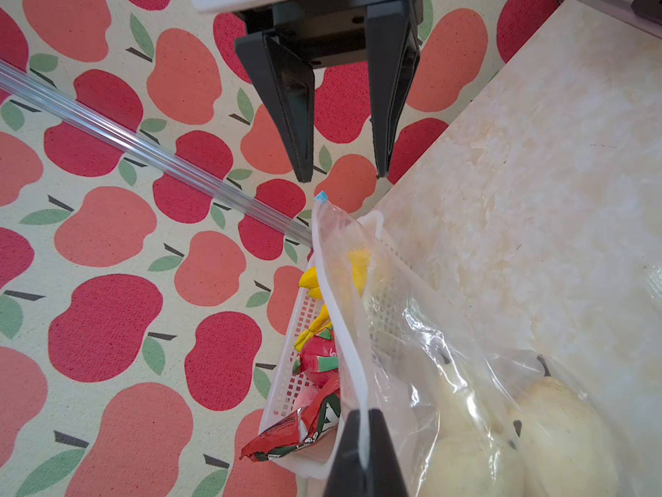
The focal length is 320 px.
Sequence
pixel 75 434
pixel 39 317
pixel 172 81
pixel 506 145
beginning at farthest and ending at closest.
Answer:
1. pixel 172 81
2. pixel 39 317
3. pixel 75 434
4. pixel 506 145

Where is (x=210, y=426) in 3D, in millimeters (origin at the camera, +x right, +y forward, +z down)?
(-204, 578, 288)

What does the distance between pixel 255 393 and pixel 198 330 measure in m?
0.160

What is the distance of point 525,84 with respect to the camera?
0.464 meters

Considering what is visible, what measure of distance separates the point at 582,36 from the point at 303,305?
61.3cm

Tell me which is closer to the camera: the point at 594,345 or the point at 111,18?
the point at 594,345

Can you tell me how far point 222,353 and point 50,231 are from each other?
36.5 centimetres

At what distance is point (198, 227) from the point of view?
791 mm

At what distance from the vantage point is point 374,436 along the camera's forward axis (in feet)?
0.262

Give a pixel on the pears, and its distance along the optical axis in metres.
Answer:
(561, 436), 0.198 metres

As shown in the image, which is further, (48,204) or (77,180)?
(77,180)

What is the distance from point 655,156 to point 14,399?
82.0cm

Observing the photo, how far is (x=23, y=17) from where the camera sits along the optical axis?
2.123ft

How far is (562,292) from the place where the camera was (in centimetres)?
29.7

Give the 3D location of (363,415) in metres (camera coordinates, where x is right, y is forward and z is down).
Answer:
(0.010, 0.088, 0.043)

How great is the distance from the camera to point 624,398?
0.225m

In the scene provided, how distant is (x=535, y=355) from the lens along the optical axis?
0.974 ft

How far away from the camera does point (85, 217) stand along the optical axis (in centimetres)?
67.4
